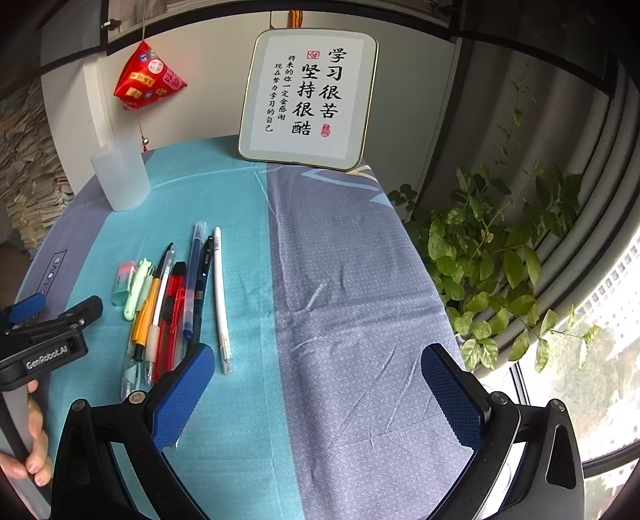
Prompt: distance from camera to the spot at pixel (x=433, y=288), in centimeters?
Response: Approx. 22.1 centimetres

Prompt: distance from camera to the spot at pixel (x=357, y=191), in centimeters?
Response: Approx. 31.3 centimetres

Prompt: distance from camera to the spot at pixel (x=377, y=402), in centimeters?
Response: Approx. 15.4 centimetres

